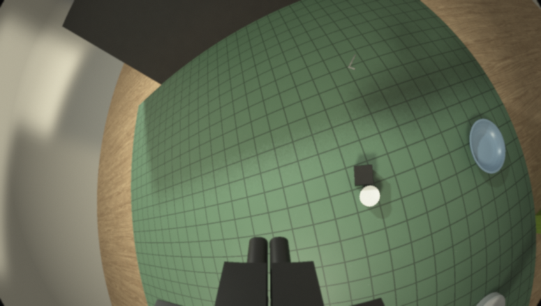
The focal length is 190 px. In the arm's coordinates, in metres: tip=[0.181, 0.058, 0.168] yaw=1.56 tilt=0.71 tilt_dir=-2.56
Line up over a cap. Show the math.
Cap: at (369, 196)
Spot straight below the gripper: (321, 218)
Error right in the image ≈ 0.078 m
Error up in the image ≈ 0.030 m
Image right, in the arm's axes = (cos(yaw), sin(yaw)) = (cos(1.56), sin(1.56)) = (0.011, 1.000)
Image up, in the arm's axes = (-sin(yaw), cos(yaw)) = (-1.000, 0.011)
Move = error right × image right + error up × image up = 0.078 × (0.011, 1.000) + 0.030 × (-1.000, 0.011) = (-0.029, 0.078) m
New position = tip + move = (0.181, 0.058) + (-0.029, 0.078) = (0.152, 0.136) m
Distance to move = √((-0.029)² + 0.078²) = 0.083 m
Lined up before the move (within 0.02 m)? 0.083 ≥ 0.02, so no
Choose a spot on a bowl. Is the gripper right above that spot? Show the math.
Bowl: at (482, 148)
Spot straight below the gripper: (321, 218)
Error right in the image ≈ 0.313 m
Error up in the image ≈ 0.079 m
Image right, in the arm's axes = (cos(yaw), sin(yaw)) = (cos(1.56), sin(1.56)) = (0.011, 1.000)
Image up, in the arm's axes = (-sin(yaw), cos(yaw)) = (-1.000, 0.011)
Move = error right × image right + error up × image up = 0.313 × (0.011, 1.000) + 0.079 × (-1.000, 0.011) = (-0.076, 0.314) m
New position = tip + move = (0.181, 0.058) + (-0.076, 0.314) = (0.105, 0.372) m
Distance to move = √((-0.076)² + 0.314²) = 0.323 m
Lined up (within 0.02 m)? 0.323 ≥ 0.02, so no
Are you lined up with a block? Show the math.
Block: at (363, 175)
Spot straight below the gripper: (321, 218)
Error right in the image ≈ 0.069 m
Error up in the image ≈ 0.060 m
Image right, in the arm's axes = (cos(yaw), sin(yaw)) = (cos(1.56), sin(1.56)) = (0.011, 1.000)
Image up, in the arm's axes = (-sin(yaw), cos(yaw)) = (-1.000, 0.011)
Move = error right × image right + error up × image up = 0.069 × (0.011, 1.000) + 0.060 × (-1.000, 0.011) = (-0.059, 0.070) m
New position = tip + move = (0.181, 0.058) + (-0.059, 0.070) = (0.122, 0.128) m
Distance to move = √((-0.059)² + 0.070²) = 0.092 m
Lined up (within 0.02 m)? 0.092 ≥ 0.02, so no
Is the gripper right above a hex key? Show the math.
Hex key: at (351, 62)
Spot straight below the gripper: (321, 218)
Error right in the image ≈ 0.089 m
Error up in the image ≈ 0.283 m
Image right, in the arm's axes = (cos(yaw), sin(yaw)) = (cos(1.56), sin(1.56)) = (0.011, 1.000)
Image up, in the arm's axes = (-sin(yaw), cos(yaw)) = (-1.000, 0.011)
Move = error right × image right + error up × image up = 0.089 × (0.011, 1.000) + 0.283 × (-1.000, 0.011) = (-0.282, 0.092) m
New position = tip + move = (0.181, 0.058) + (-0.282, 0.092) = (-0.101, 0.150) m
Distance to move = √((-0.282)² + 0.092²) = 0.297 m
Lined up (within 0.02 m)? 0.297 ≥ 0.02, so no
